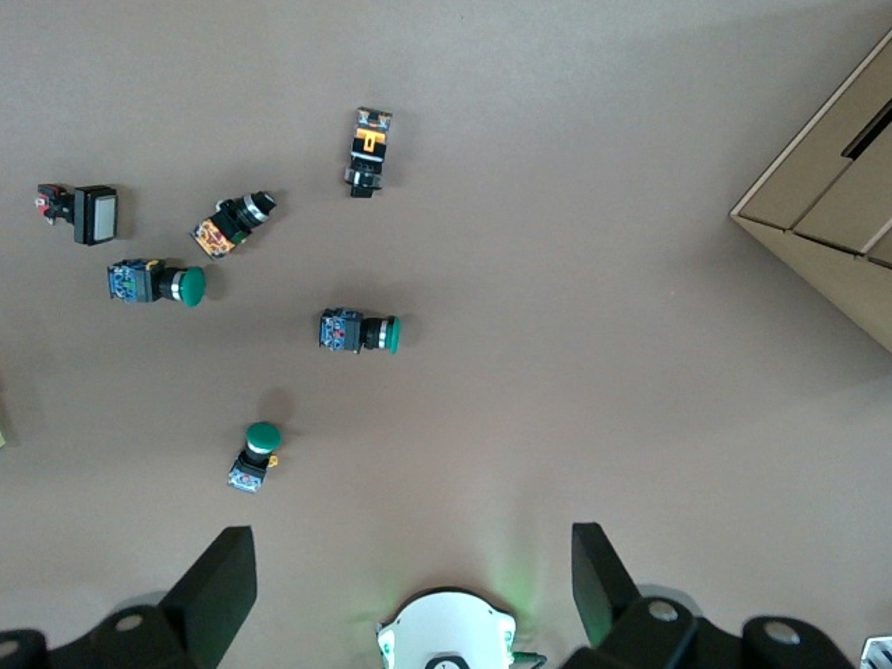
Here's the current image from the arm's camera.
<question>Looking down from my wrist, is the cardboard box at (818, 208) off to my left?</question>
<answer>No</answer>
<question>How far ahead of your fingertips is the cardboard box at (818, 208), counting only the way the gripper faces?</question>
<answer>286 mm</answer>
